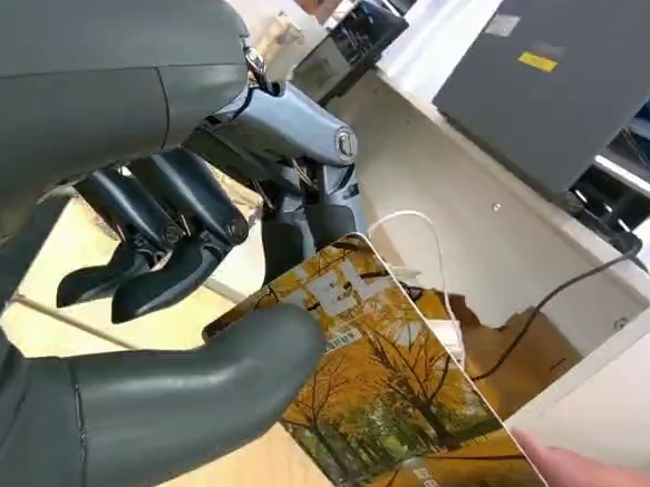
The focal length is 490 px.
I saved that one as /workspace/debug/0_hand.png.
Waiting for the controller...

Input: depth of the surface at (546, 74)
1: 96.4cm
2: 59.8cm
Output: 2: 59.8cm
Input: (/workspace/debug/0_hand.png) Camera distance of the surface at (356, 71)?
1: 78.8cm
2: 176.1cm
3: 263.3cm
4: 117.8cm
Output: 4: 117.8cm
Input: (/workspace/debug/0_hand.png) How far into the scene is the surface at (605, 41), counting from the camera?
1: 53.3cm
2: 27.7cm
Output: 1: 53.3cm
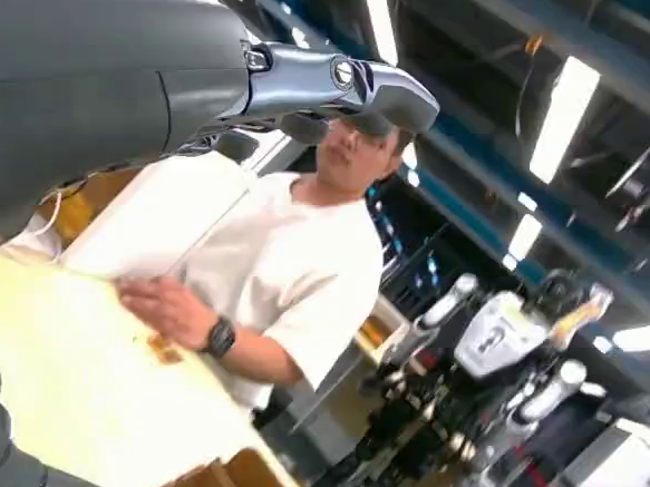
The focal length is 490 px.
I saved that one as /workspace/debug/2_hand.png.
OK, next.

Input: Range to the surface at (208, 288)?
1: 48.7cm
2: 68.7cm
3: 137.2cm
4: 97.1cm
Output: 4: 97.1cm
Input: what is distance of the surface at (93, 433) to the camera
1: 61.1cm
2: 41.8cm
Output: 2: 41.8cm
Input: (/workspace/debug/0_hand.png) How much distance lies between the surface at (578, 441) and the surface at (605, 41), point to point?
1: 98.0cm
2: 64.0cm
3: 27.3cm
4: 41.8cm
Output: 4: 41.8cm
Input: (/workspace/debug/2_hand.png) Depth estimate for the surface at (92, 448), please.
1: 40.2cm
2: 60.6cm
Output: 1: 40.2cm
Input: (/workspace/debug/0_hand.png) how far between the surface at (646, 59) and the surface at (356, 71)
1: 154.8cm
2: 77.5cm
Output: 2: 77.5cm
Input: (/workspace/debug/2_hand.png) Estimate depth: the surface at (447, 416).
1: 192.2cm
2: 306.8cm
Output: 1: 192.2cm
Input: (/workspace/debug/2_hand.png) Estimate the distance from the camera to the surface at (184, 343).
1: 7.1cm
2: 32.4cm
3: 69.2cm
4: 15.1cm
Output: 3: 69.2cm
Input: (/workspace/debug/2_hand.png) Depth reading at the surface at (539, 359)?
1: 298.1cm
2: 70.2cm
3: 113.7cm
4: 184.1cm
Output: 4: 184.1cm
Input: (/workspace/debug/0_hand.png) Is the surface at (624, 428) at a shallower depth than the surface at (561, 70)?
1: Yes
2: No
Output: 1: Yes
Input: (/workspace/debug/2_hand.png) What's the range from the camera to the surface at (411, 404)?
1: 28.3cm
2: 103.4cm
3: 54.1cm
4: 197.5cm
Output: 4: 197.5cm
